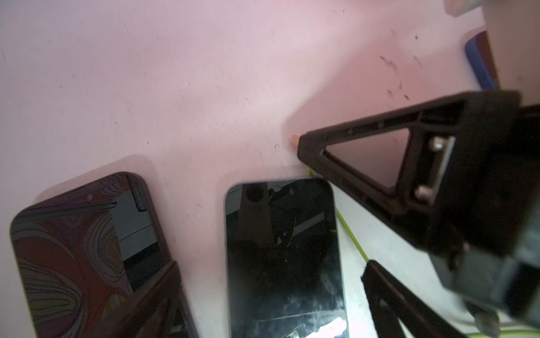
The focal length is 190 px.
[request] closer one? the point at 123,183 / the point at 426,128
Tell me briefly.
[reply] The point at 426,128, by the look of it.
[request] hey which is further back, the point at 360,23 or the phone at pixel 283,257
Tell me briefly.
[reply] The point at 360,23.
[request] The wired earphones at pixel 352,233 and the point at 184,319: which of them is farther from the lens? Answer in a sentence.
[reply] The wired earphones at pixel 352,233 lie farther out.
